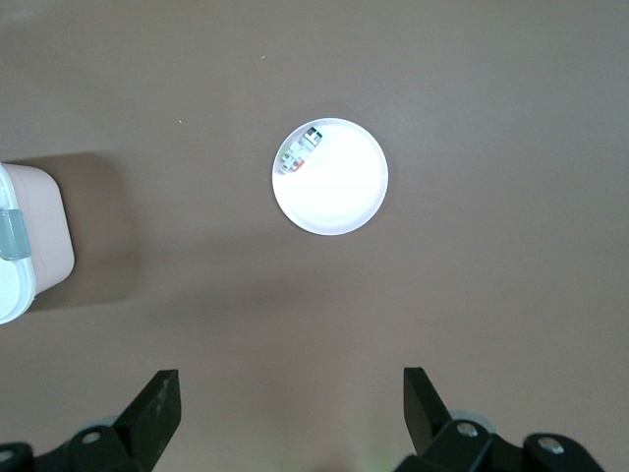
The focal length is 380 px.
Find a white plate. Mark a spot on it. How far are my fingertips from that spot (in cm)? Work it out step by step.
Where the fingertips would meet: pixel (291, 376), depth ~ 16.4 cm
White plate: pixel (335, 192), depth ~ 62.3 cm
Ahead = object depth - fingertip depth = 62.3 - 16.4 = 45.9 cm
Right of the fingertips ~ 4.2 cm
Down from the fingertips ~ -13.4 cm
Straight-line distance = sqrt(ahead**2 + right**2 + down**2) = sqrt(45.9**2 + 4.2**2 + (-13.4)**2) = 48.0 cm
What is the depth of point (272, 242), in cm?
64.2
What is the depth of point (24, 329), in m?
0.673
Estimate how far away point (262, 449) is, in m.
0.705
